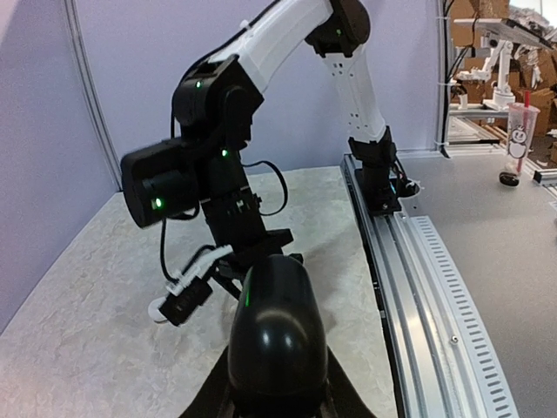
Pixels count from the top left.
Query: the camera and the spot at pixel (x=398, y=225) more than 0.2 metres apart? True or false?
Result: true
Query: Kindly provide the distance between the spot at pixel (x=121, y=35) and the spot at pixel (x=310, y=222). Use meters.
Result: 0.736 metres
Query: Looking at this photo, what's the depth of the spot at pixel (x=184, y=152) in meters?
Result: 0.257 metres
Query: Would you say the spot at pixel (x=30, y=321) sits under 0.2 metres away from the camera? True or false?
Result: false
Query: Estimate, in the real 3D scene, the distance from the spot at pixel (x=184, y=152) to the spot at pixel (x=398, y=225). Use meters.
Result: 0.417 metres
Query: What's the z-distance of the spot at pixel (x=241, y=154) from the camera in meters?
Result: 0.849 metres
